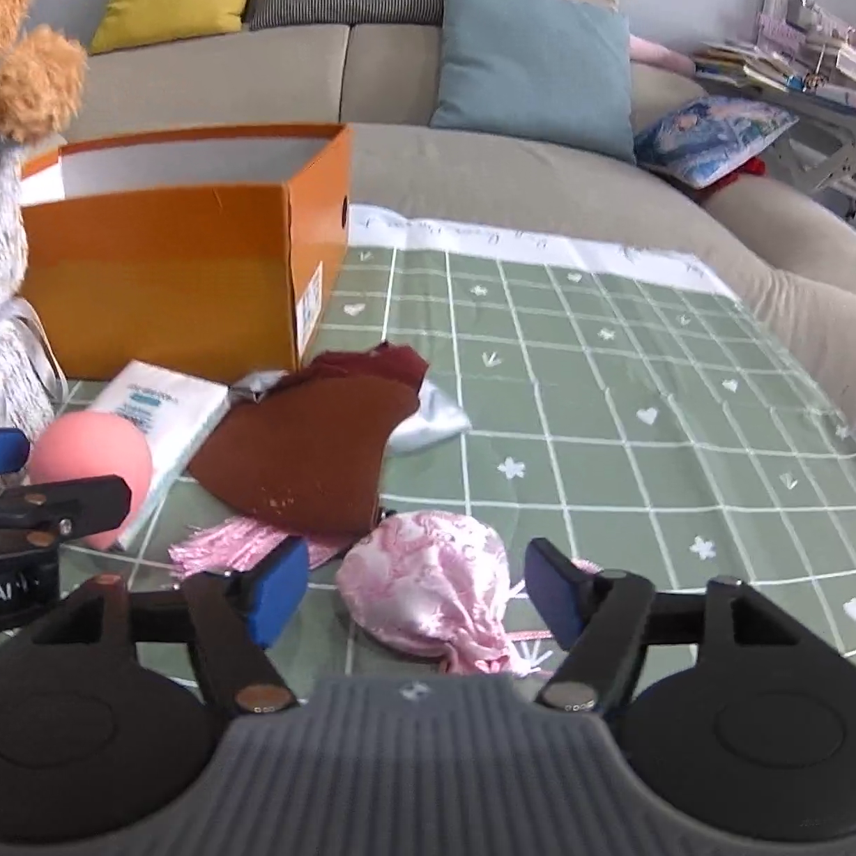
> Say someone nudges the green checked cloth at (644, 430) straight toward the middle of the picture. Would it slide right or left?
left
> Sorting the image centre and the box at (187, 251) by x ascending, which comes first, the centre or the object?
the object
